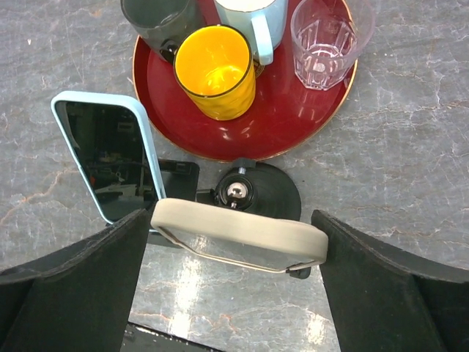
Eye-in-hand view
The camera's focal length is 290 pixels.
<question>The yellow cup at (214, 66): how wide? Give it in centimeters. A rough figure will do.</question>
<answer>about 9 centimeters</answer>
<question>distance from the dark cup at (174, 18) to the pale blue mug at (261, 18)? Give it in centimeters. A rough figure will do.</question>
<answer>about 11 centimeters</answer>
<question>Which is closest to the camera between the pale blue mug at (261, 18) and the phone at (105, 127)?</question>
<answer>the phone</answer>
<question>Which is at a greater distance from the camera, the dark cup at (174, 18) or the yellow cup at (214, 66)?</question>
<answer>the yellow cup</answer>
